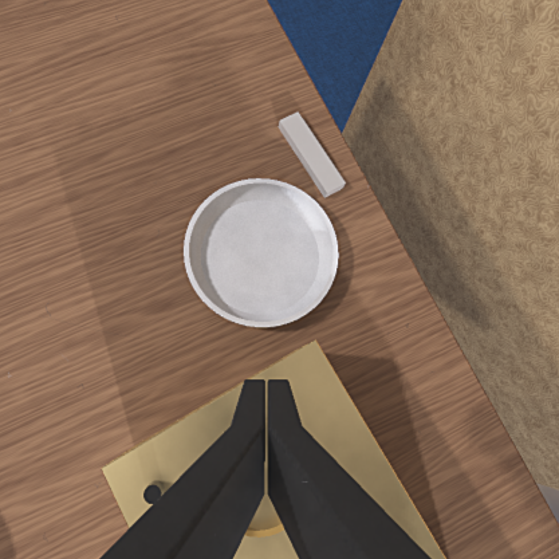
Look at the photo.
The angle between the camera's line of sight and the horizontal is 76°.
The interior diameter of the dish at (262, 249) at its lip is 9.3 cm.
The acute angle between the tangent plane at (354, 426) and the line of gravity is 90°.
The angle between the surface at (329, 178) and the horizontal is 1°.
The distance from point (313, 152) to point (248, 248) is 8.4 cm.
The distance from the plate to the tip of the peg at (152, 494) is 0.9 cm.
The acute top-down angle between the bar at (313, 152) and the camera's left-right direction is 59°.
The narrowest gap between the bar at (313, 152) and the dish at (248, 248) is 1.5 cm.
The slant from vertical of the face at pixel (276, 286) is 90°.
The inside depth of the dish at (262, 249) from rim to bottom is 1.4 cm.
